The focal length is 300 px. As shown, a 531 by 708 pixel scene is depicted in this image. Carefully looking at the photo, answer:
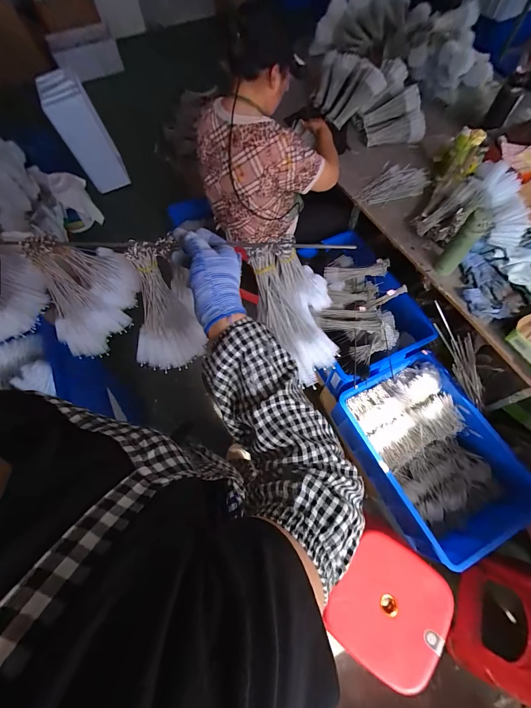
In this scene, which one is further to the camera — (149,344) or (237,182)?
(237,182)

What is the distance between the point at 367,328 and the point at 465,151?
2.229 feet

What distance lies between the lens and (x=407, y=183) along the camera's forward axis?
113.2cm

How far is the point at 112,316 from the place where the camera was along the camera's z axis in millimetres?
554

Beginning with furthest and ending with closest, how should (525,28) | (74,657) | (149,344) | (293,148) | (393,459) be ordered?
(525,28)
(393,459)
(293,148)
(149,344)
(74,657)

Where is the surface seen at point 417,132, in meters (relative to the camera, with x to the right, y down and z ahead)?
(0.579, -0.841, 1.131)

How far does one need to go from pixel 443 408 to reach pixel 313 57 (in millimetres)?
1592

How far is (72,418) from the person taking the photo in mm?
282

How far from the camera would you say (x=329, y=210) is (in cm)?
117.0

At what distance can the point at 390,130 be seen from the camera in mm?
1153

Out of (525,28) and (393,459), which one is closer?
(393,459)

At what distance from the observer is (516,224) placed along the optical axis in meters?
0.90

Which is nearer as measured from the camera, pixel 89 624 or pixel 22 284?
pixel 89 624

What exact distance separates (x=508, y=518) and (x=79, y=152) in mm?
2638

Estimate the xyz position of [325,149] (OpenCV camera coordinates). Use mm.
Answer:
(223, -761, 1107)

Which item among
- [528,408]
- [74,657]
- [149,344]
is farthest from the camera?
[528,408]

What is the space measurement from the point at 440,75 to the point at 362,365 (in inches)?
45.34

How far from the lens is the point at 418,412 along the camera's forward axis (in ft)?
3.48

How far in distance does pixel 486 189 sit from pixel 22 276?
1.26 meters

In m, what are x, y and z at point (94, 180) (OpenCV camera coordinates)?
(-1.049, -1.064, 1.829)

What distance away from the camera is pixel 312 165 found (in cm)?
96.4

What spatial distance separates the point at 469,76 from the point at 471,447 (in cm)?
137.9

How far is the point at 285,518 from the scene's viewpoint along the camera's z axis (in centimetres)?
24.7
